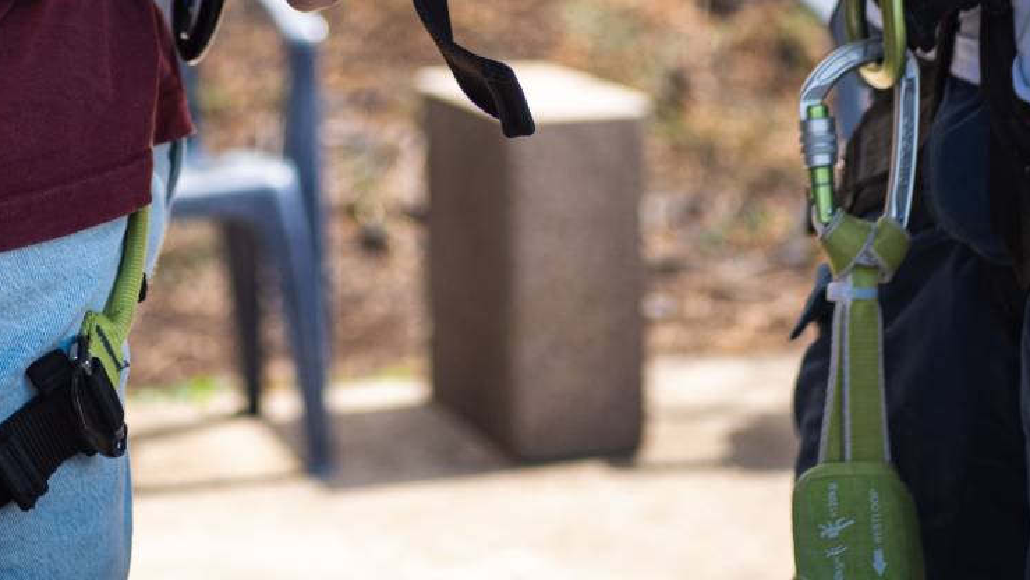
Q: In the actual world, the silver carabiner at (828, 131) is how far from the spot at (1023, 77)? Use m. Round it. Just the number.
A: 0.1
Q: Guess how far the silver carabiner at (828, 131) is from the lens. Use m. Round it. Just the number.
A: 1.3
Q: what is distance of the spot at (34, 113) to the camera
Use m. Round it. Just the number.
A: 1.2
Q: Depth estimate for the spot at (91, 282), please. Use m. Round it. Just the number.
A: 1.3
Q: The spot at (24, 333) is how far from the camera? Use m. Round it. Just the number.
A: 1.2
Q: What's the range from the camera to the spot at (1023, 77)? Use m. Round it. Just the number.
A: 1.3
